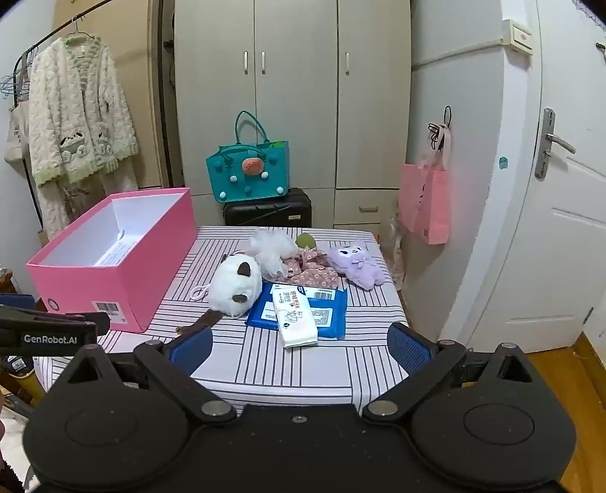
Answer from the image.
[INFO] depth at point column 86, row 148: 79.3 cm
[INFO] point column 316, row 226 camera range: 132.2 cm
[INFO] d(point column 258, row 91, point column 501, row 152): 89.9 cm
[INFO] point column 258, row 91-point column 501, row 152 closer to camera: point column 501, row 152
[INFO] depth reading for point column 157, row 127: 110.5 cm
